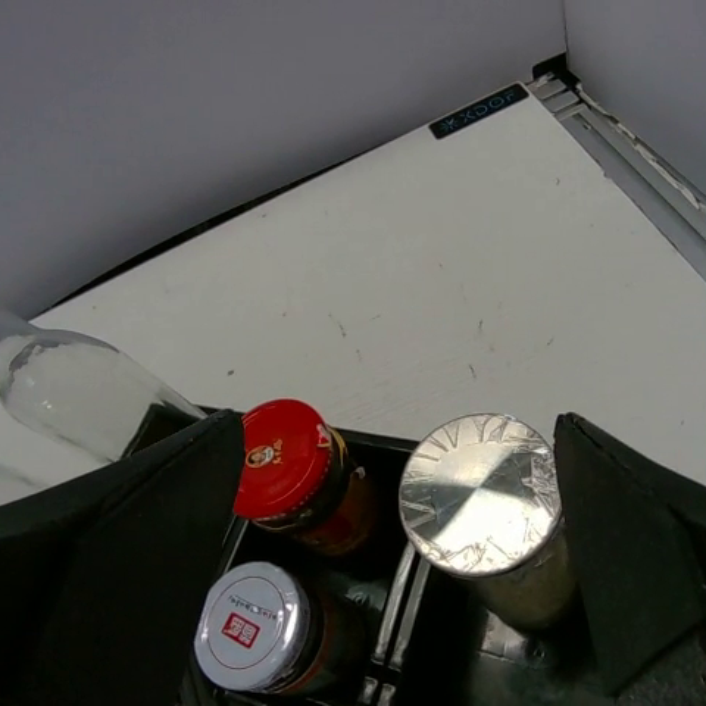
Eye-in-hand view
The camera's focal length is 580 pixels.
Query: Tell me whether the red-capped brown jar at (302,489) is left or right of the end effector. Answer in a sentence.
Result: With the gripper as reference, the red-capped brown jar at (302,489) sits to the left.
Query: For the silver-lidded jar at (478,493), what's the left/right correction for the gripper (centimetres)? Answer in a sentence.
Result: Measured left/right from the fingertips, the silver-lidded jar at (478,493) sits 2.9 cm right.
